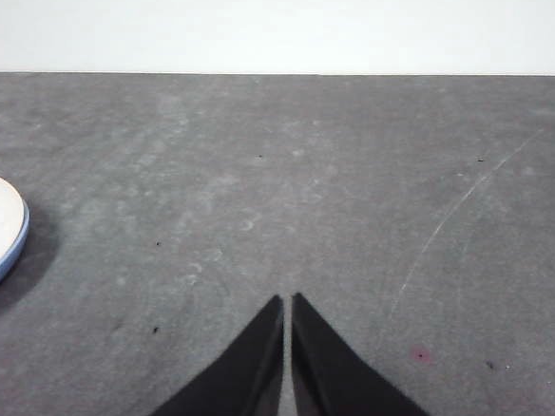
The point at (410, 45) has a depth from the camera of 0.651 meters.
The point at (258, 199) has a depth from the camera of 0.389 meters.
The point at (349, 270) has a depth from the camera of 0.307 meters.
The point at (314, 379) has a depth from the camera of 0.082 meters.
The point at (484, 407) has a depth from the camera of 0.219 meters.
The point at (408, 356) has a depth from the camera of 0.246 meters.
